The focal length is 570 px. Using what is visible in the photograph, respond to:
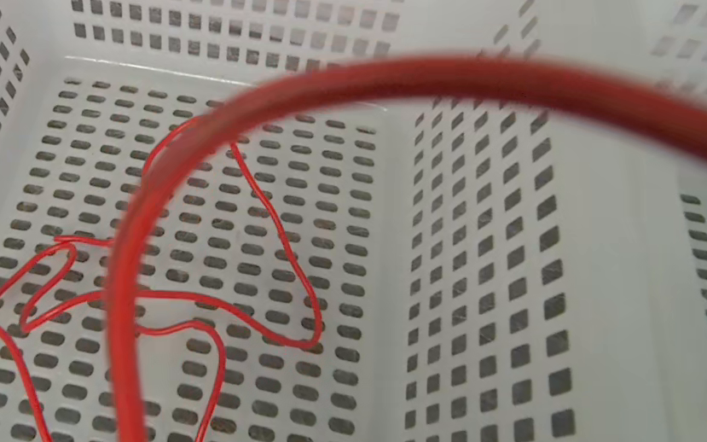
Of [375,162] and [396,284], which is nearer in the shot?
[396,284]

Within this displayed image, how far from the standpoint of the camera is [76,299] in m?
0.227

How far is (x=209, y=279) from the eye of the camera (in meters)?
0.252

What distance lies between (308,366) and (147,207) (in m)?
0.199

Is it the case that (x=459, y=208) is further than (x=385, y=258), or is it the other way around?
(x=385, y=258)

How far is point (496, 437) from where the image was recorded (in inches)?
7.50

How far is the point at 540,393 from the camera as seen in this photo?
0.181 metres

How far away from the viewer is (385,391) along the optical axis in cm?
24.4

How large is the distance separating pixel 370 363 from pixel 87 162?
0.524ft

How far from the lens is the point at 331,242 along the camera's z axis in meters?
0.275

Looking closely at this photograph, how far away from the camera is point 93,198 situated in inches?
10.08

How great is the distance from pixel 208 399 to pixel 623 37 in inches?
7.32

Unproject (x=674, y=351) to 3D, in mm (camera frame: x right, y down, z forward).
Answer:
(74, 30, 167)

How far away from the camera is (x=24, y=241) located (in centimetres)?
23.7

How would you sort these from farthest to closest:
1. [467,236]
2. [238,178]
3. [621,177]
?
[238,178]
[467,236]
[621,177]

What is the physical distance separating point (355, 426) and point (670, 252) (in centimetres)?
12.0

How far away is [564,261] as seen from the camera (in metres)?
0.189

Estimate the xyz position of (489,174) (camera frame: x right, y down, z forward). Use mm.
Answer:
(46, -15, 234)

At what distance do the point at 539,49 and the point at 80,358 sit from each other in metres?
0.206

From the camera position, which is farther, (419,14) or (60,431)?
(419,14)

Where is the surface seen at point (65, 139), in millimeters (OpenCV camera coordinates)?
(-144, -40, 266)

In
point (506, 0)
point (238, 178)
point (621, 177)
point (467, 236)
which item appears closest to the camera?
point (621, 177)

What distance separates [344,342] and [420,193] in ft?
0.236
